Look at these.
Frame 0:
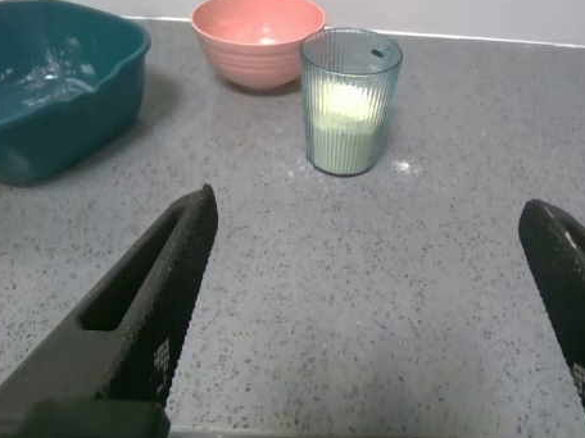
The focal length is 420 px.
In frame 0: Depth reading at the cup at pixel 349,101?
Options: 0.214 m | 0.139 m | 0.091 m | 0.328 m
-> 0.328 m
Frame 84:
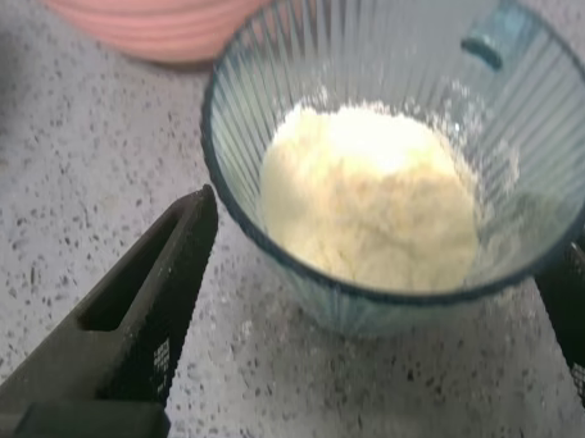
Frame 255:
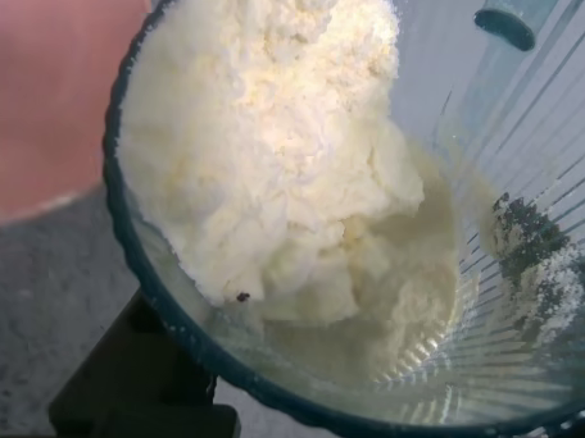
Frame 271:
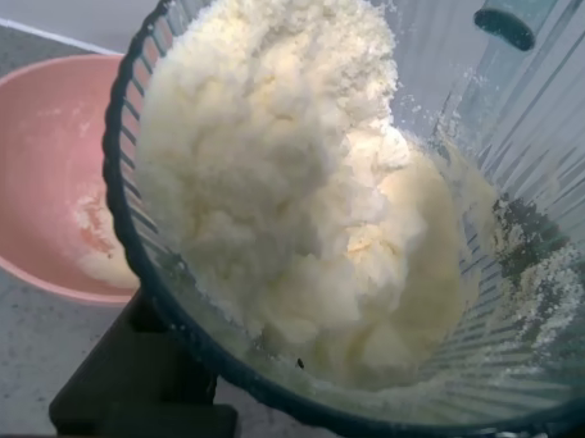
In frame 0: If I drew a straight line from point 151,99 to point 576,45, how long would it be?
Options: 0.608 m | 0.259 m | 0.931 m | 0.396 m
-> 0.608 m
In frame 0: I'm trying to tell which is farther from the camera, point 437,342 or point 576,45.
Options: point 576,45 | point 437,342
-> point 576,45
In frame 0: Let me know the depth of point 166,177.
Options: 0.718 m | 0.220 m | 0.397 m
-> 0.397 m
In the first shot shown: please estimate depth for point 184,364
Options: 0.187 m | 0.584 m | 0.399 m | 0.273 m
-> 0.273 m
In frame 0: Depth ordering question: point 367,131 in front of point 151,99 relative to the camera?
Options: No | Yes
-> Yes
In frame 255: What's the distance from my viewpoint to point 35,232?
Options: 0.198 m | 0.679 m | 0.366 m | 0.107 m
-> 0.198 m
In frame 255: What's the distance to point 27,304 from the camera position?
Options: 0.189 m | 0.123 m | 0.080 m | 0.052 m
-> 0.189 m
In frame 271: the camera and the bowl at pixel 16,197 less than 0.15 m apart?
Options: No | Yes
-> No
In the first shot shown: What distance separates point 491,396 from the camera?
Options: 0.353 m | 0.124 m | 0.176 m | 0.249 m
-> 0.249 m
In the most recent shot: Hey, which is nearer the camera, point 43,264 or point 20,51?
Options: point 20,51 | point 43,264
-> point 43,264
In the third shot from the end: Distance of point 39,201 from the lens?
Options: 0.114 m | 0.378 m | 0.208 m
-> 0.208 m
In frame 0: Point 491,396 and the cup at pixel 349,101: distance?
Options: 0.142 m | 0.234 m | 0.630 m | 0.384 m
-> 0.234 m
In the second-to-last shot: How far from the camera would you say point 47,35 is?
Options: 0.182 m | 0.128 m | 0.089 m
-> 0.182 m
